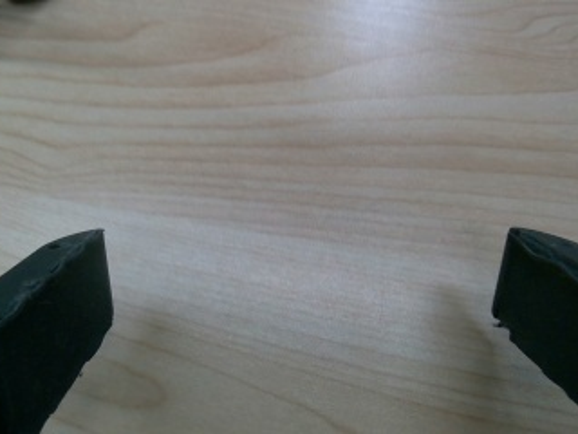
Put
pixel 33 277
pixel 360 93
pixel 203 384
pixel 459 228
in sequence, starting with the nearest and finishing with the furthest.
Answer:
pixel 33 277, pixel 203 384, pixel 459 228, pixel 360 93

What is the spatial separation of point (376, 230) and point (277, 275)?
0.106 feet

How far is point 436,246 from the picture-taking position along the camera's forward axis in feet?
0.377

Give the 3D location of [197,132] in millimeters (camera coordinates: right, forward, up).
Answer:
(-31, 133, 29)

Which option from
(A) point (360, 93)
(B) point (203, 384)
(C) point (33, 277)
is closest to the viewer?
(C) point (33, 277)

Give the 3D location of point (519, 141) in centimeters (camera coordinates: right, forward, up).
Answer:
(7.5, 13.2, 2.5)

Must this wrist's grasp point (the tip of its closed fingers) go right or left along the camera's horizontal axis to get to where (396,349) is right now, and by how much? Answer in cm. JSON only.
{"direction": "right", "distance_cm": 2.5}

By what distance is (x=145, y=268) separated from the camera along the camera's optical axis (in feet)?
0.363

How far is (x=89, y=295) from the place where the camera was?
0.241ft

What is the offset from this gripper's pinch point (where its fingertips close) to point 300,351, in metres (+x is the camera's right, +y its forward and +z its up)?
(0.000, -0.011, -0.028)

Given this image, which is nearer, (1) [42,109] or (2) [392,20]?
(1) [42,109]

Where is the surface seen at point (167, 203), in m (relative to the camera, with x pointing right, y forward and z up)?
(-0.038, 0.120, 0.004)

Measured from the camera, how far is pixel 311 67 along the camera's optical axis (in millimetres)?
147

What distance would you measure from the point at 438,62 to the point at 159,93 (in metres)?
0.103

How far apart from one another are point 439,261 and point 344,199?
3.2 centimetres

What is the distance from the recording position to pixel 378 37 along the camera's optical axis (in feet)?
0.508

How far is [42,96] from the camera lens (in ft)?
0.458

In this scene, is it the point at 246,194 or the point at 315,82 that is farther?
the point at 315,82

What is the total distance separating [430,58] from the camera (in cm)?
15.0

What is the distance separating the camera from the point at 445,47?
0.152 meters

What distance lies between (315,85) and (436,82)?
4.4cm

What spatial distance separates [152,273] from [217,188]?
0.107ft

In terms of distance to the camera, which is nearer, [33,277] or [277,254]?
[33,277]

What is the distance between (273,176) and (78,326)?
0.073 metres

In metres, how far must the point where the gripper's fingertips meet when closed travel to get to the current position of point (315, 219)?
0.009

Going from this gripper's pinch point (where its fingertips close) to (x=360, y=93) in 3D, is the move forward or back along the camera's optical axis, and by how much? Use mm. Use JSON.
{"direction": "forward", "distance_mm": 29}

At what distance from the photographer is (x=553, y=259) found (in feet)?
0.239
